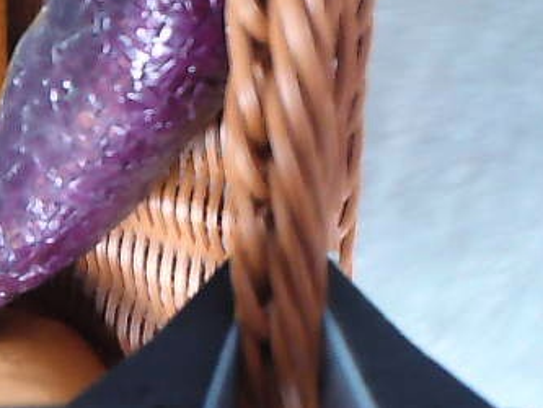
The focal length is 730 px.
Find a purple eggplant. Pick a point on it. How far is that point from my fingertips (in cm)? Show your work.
Where the fingertips would meet: pixel (286, 270), depth ≈ 13.4 cm
Purple eggplant: pixel (116, 77), depth ≈ 13.6 cm
Ahead = object depth - fingertip depth = 13.6 - 13.4 = 0.2 cm
Right of the fingertips ≈ -3.1 cm
Down from the fingertips ≈ -3.5 cm
Total distance = √(ahead² + right² + down²) = √(0.2² + (-3.1)² + (-3.5)²) = 4.7 cm
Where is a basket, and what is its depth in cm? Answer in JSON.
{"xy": [261, 195], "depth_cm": 10.4}
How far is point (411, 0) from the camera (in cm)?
28.4
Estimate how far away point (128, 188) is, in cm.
15.2
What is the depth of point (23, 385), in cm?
19.3
